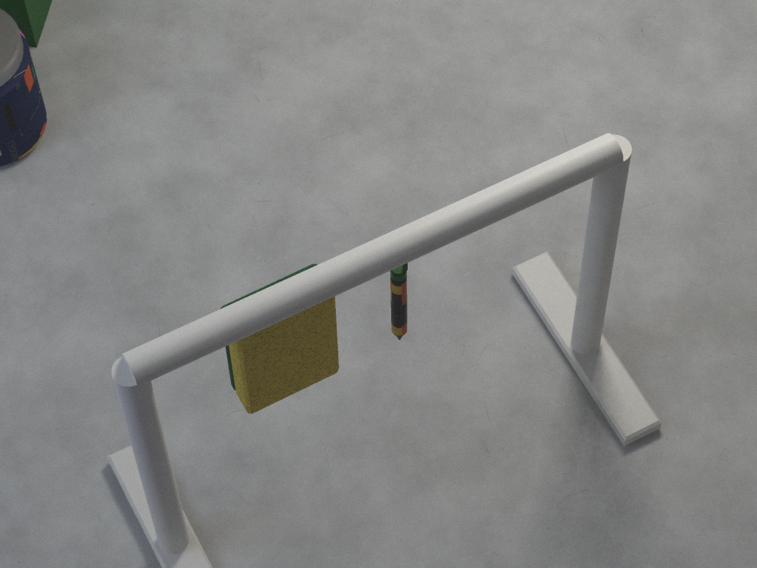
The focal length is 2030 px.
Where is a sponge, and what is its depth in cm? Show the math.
Position in the image: (285, 354)
Edges: (231, 383), (337, 334)
Size in the image = √((337 − 231)² + (383 − 334)²) = 117 px
Physical size ≈ 7.4 cm
Distance from the camera = focal length × physical size / size in the image = 2030 × 7.4 / 117 = 128.4 cm
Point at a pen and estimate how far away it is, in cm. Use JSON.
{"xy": [398, 301], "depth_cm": 126.2}
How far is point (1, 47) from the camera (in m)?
1.481
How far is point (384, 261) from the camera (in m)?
1.199
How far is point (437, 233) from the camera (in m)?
1.206
